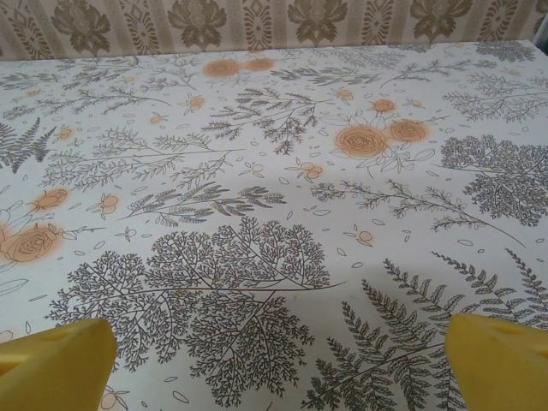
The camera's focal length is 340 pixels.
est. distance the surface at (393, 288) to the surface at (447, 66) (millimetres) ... 267
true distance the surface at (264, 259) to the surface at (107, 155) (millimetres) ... 163
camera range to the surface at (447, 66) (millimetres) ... 337
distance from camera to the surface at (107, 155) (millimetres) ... 268
